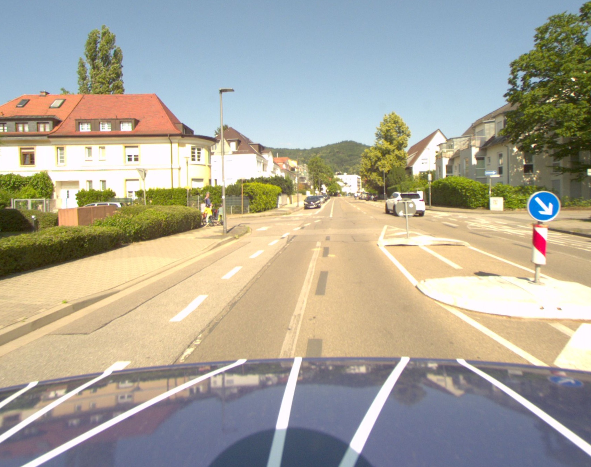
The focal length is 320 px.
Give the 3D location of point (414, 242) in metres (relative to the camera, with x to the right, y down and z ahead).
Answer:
(3.31, 0.22, 8.85)

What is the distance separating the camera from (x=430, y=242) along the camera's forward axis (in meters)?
8.85

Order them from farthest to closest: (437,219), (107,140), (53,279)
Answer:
(107,140)
(437,219)
(53,279)

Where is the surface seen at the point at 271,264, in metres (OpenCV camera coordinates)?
(-0.59, 0.73, 7.86)

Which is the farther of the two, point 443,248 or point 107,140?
point 107,140

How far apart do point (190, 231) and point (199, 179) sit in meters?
17.7

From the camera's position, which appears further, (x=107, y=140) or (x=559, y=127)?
(x=107, y=140)

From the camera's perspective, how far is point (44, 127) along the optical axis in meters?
28.9

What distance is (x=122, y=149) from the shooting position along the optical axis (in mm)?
28596

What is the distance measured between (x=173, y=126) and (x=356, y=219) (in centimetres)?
2136

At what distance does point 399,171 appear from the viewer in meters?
63.7

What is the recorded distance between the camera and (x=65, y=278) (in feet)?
21.7

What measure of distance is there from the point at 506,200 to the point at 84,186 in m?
35.9

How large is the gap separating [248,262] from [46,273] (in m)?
4.30

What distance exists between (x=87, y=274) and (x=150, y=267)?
1.25m

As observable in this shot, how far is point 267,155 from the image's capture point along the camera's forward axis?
5931cm

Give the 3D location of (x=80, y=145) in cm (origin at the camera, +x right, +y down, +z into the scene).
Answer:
(-1965, -805, 2848)

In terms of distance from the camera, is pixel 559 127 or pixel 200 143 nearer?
pixel 559 127

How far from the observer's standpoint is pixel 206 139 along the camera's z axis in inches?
1168

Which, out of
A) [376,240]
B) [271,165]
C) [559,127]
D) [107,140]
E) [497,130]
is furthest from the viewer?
[271,165]

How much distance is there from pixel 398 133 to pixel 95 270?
232ft

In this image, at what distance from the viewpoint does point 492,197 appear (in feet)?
79.2

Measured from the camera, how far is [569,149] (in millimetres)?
21788
